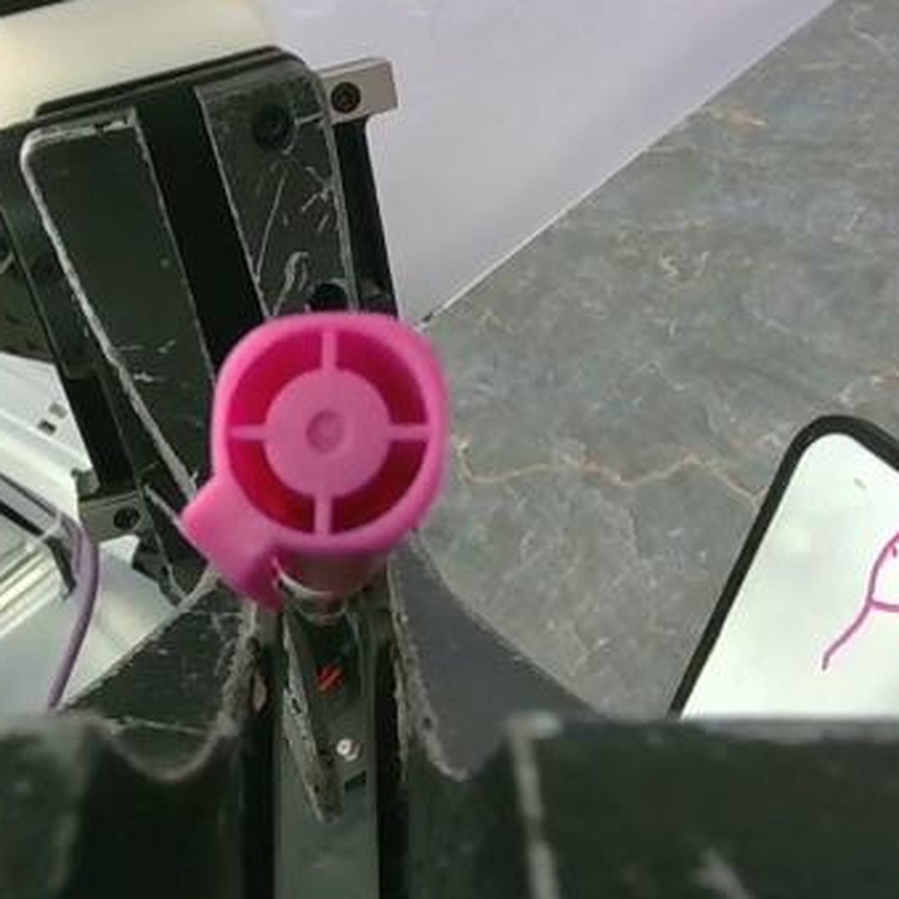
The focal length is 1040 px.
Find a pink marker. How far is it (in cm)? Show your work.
Position in the image: (330, 428)
Edges: (213, 430), (438, 491)
Span in pixels = √((438 - 213)² + (491 - 430)²) = 233 px
True span ≈ 1.8 cm
Depth = focal length × true span / span in pixels = 1040 × 1.8 / 233 = 8.0 cm
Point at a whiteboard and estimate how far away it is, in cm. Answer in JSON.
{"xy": [884, 598], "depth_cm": 27.2}
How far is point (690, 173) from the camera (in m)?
0.667
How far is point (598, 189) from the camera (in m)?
0.733
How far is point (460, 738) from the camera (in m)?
0.072
